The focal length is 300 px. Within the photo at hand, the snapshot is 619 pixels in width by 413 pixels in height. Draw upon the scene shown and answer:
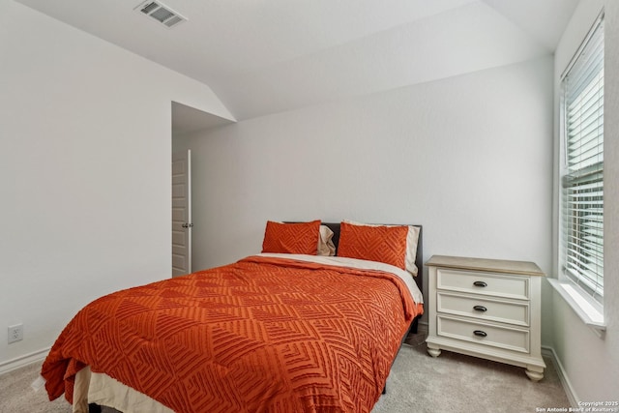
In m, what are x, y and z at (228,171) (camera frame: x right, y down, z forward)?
(-1.08, -0.47, 4.05)

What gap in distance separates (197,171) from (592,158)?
4179 mm

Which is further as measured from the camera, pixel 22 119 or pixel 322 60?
pixel 322 60

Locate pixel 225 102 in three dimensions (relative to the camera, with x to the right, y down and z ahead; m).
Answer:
(-1.05, -1.31, 3.78)

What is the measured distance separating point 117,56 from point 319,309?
291 cm

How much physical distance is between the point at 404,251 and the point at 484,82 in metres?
1.56

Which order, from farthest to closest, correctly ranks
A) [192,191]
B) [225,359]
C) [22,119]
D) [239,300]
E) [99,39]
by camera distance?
[192,191]
[99,39]
[22,119]
[239,300]
[225,359]

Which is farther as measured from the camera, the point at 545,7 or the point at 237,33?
the point at 237,33

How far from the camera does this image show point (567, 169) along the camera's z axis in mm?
2070

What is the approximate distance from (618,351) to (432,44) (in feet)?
7.42

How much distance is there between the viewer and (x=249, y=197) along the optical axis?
388 centimetres

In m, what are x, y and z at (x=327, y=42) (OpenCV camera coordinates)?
(0.15, -1.42, 2.61)

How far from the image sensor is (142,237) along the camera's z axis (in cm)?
296

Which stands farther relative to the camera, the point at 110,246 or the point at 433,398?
the point at 110,246

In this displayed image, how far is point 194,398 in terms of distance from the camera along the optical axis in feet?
3.66

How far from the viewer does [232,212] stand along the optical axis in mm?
4012

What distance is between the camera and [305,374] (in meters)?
1.02

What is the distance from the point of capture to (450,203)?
265 cm

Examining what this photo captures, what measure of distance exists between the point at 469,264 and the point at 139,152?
3.07 m

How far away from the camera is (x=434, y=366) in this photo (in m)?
2.14

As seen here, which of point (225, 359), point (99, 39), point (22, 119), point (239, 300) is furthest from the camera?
point (99, 39)

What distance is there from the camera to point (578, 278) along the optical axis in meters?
1.82

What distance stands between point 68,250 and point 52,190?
0.49 meters
